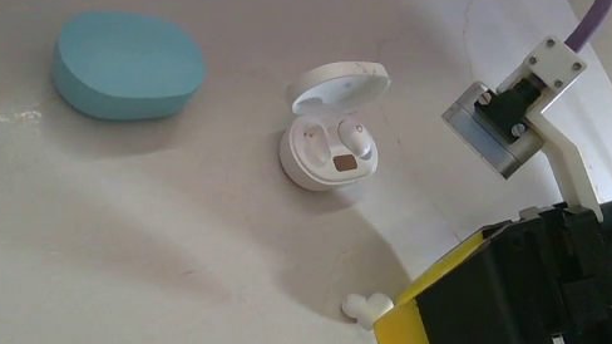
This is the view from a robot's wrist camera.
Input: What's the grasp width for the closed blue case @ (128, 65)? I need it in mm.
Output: 60mm.
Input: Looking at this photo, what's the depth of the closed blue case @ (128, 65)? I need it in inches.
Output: 7.7in.
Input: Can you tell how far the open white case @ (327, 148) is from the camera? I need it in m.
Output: 0.256m.
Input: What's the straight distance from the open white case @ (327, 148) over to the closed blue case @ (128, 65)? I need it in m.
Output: 0.103m.
